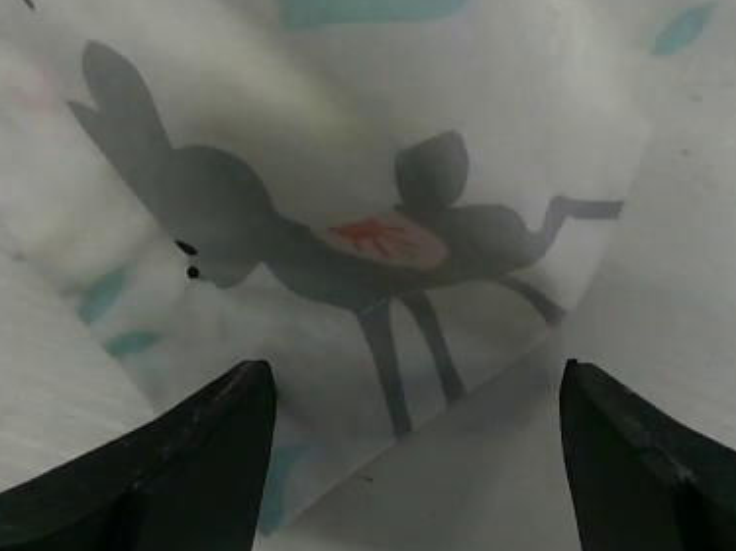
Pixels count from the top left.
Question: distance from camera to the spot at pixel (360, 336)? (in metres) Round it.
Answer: 0.14 metres.

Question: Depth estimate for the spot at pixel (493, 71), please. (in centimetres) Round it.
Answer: 12 centimetres.

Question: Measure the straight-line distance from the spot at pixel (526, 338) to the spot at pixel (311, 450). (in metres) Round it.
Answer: 0.05 metres.

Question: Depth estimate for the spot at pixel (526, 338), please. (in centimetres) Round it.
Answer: 15 centimetres.

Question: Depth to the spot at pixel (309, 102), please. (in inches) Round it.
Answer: 5 inches.

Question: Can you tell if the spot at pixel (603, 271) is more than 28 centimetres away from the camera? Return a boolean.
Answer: False

